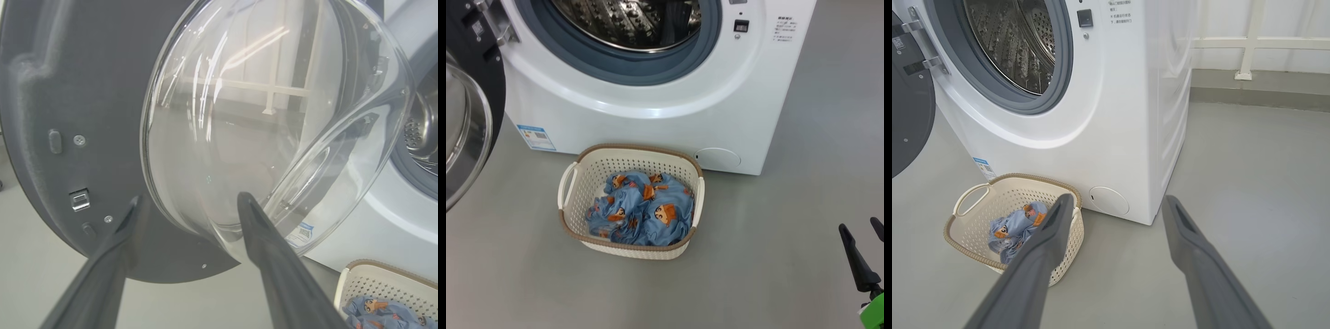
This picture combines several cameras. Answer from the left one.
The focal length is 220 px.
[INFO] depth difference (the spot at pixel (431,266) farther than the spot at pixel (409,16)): 14 cm
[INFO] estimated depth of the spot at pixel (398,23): 35 cm
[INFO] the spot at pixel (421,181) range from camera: 44 cm
